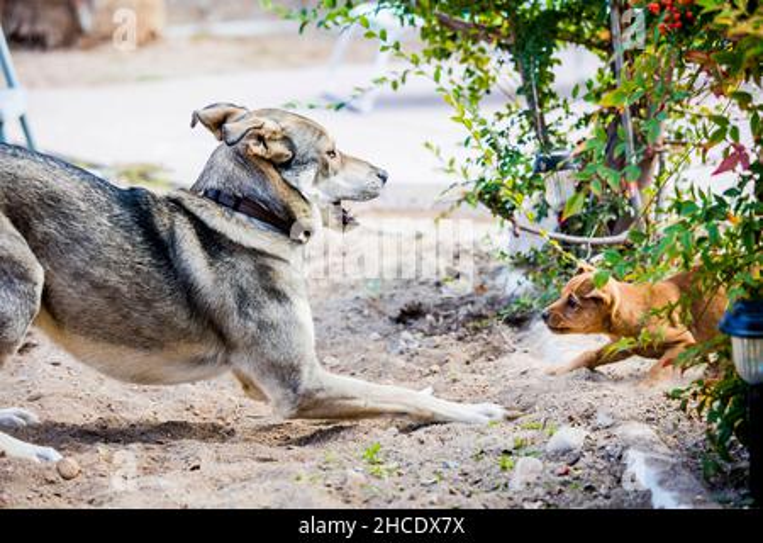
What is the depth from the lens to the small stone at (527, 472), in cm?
748.9
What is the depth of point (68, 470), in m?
8.032
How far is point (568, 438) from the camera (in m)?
7.888
